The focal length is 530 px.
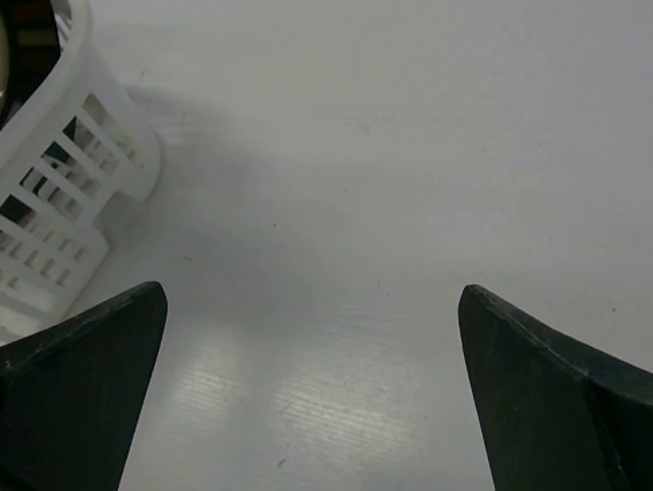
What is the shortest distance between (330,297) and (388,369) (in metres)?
0.069

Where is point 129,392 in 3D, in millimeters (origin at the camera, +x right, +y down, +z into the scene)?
(-47, 35, 126)

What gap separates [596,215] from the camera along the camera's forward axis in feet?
1.240

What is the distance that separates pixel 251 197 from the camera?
44.9cm

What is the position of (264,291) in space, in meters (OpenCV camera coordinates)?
(-0.048, 0.035, 0.409)

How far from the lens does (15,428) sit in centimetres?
8.2

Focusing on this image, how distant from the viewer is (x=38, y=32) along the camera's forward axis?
1.199 feet

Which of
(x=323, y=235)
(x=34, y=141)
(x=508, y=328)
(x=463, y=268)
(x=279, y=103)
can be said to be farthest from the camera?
(x=279, y=103)

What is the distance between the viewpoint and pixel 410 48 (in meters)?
0.483

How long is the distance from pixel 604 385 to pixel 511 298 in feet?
0.986

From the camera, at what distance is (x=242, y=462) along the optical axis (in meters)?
0.358

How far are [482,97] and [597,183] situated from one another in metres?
0.119

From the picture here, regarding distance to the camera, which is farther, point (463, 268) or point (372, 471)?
point (463, 268)

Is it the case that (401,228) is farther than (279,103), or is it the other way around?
(279,103)

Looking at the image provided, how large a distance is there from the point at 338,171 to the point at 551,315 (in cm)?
20.0

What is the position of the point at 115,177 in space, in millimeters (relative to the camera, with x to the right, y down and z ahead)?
(-168, -54, 419)

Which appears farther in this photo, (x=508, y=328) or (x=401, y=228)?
(x=401, y=228)

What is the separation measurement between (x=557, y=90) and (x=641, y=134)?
7.4 cm

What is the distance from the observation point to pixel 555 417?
0.086 metres

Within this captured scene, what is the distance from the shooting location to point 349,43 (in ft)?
1.650

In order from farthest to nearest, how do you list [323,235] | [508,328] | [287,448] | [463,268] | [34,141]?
1. [323,235]
2. [463,268]
3. [287,448]
4. [34,141]
5. [508,328]

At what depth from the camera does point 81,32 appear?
0.333m

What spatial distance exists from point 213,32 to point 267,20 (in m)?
0.060
